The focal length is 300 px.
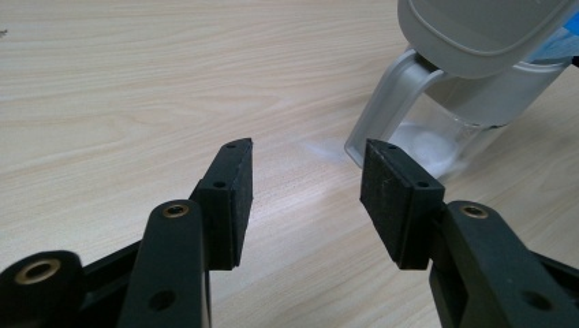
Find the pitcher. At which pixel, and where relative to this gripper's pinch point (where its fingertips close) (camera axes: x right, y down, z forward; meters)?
(437,129), offset (0.083, -0.024, 0.073)

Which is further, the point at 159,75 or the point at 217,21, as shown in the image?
the point at 217,21

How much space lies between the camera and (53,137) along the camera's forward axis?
0.189m

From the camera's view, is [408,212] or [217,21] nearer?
[408,212]

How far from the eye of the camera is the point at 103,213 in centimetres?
16.3

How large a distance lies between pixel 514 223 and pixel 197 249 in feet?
0.800

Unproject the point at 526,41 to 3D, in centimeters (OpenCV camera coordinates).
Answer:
(9.2, -4.8, 11.4)

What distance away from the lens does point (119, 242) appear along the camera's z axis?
0.155 meters

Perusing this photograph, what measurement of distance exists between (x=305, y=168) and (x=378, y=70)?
18.1 cm

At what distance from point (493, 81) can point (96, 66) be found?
0.916 feet

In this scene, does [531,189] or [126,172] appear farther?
[531,189]

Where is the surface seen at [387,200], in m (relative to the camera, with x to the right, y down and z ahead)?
(0.031, 0.011, 0.094)

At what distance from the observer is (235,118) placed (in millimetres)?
233

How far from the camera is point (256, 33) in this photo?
0.328 meters

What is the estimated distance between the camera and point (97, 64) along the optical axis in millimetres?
242

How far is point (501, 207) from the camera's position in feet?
0.741

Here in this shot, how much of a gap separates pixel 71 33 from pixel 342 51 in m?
0.268

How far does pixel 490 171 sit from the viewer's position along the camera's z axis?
0.827 feet
